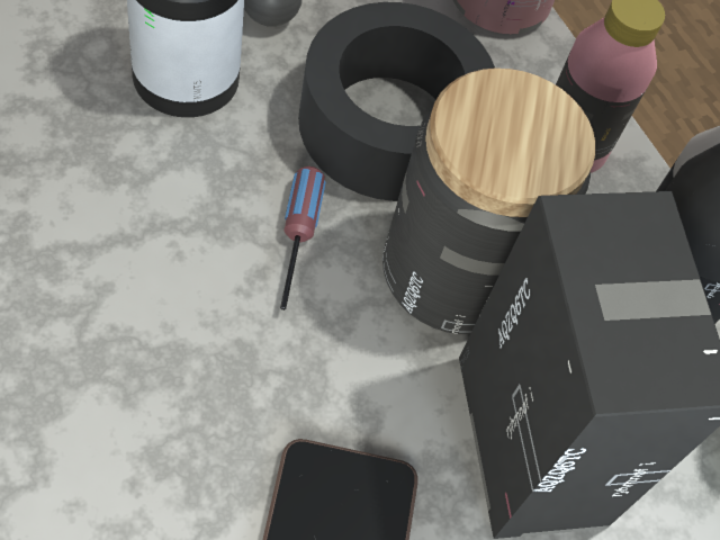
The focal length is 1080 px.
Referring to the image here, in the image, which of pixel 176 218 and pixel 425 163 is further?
pixel 176 218

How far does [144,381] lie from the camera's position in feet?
1.872

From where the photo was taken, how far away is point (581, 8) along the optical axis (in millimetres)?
2009

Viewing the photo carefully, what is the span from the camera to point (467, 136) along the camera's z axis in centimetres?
51.1

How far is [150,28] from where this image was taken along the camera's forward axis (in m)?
0.601

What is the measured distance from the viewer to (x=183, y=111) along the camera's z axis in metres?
0.656

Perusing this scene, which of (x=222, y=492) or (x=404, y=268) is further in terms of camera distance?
(x=404, y=268)

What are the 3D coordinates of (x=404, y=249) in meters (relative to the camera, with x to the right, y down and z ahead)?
(0.023, -0.011, 0.573)

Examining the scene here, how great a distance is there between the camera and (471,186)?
1.636 feet

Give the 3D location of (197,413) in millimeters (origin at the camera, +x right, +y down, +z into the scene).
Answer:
(-85, 75, 566)

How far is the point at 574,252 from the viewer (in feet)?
1.481

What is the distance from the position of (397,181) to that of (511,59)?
0.148 meters

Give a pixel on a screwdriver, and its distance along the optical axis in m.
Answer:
(302,215), 0.615 m

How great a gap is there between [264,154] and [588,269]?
26.6 cm

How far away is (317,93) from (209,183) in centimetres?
8.3

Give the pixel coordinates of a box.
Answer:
[590, 363]

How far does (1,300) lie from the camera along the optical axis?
0.583 metres

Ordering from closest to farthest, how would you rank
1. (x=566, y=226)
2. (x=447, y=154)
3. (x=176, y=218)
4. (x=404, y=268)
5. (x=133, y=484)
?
(x=566, y=226)
(x=447, y=154)
(x=133, y=484)
(x=404, y=268)
(x=176, y=218)

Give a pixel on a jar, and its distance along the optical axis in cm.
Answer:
[479, 189], 49.8 cm

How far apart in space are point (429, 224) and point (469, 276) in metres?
0.036
